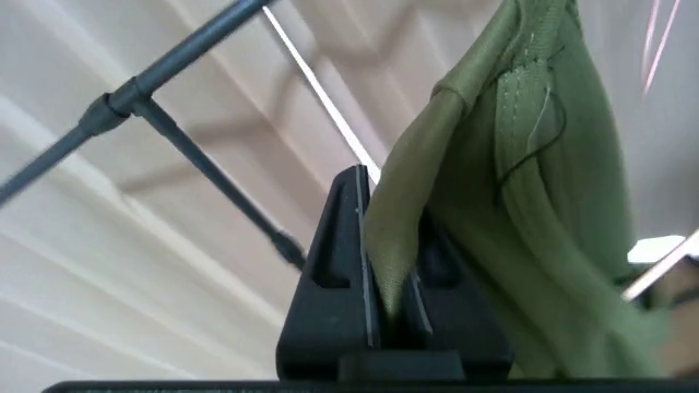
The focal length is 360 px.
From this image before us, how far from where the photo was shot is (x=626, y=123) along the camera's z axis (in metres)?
0.698
